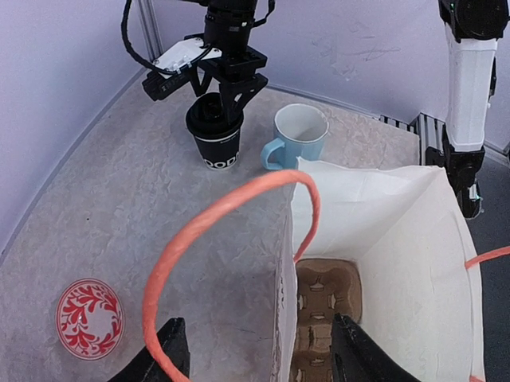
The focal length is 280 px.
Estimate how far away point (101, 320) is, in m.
0.343
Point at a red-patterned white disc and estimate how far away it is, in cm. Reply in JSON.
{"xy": [89, 309], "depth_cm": 34.6}
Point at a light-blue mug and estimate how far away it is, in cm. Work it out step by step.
Pixel: (301, 126)
Opposite edges: (275, 132), (322, 149)
Apparent span = √((322 − 275)² + (149 − 132)²) = 50 px
Real span ≈ 7.5 cm
Distance from the camera = focal length × real span ÷ apparent span = 280 × 7.5 ÷ 50 = 42.0 cm
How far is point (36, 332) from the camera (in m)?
0.331
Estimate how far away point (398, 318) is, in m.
0.221
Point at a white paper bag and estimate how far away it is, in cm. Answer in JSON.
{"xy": [395, 222], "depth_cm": 24.4}
